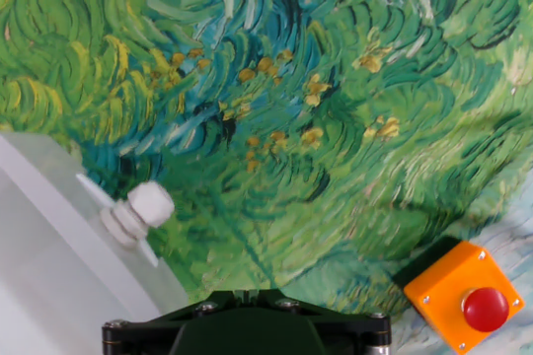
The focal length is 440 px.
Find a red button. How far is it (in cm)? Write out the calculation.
Position in the image: (472, 298)
Edges: (470, 325), (502, 293)
Size in the image = sqrt((502 - 470)^2 + (325 - 293)^2) = 45 px
Physical size ≈ 3.8 cm
Depth = focal length * physical size / size in the image = 440 * 3.8 / 45 = 37.2 cm
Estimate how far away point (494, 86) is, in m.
0.45
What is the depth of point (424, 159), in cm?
45.1
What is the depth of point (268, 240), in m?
0.45
